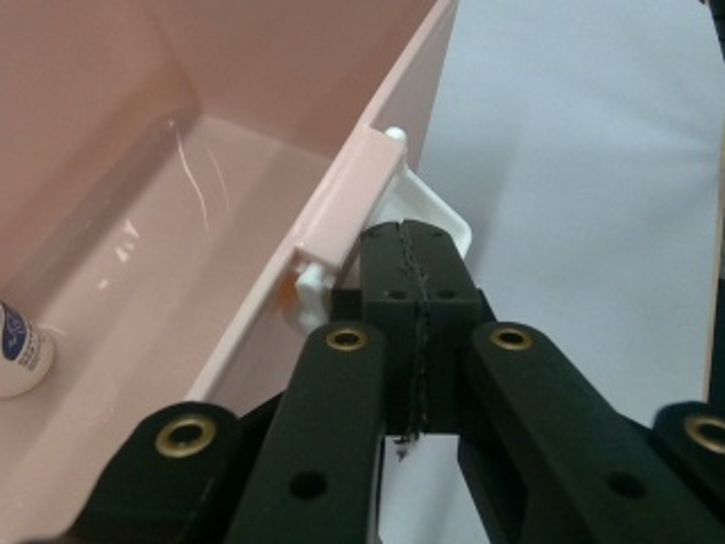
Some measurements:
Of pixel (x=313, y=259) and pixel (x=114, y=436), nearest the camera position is pixel (x=313, y=259).
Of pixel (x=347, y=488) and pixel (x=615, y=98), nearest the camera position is pixel (x=347, y=488).
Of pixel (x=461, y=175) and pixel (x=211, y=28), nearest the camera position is pixel (x=211, y=28).
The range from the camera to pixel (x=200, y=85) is 25.7 centimeters.
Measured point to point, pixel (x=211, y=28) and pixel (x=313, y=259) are 19.1 centimeters apart.
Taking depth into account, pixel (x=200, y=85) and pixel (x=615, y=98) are 24.3 centimeters apart.
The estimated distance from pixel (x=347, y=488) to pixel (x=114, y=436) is 17.6 centimeters.
